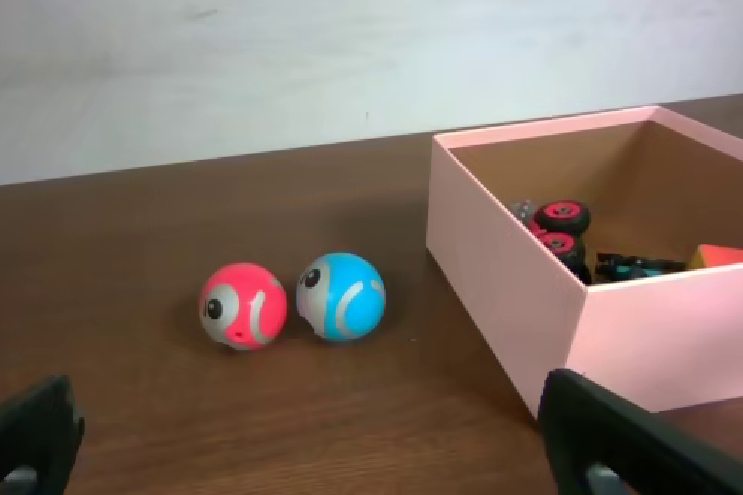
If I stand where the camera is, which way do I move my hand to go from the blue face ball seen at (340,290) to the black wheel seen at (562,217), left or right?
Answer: Right
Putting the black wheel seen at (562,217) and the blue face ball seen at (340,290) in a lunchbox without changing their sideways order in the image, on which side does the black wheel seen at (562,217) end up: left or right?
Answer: Right
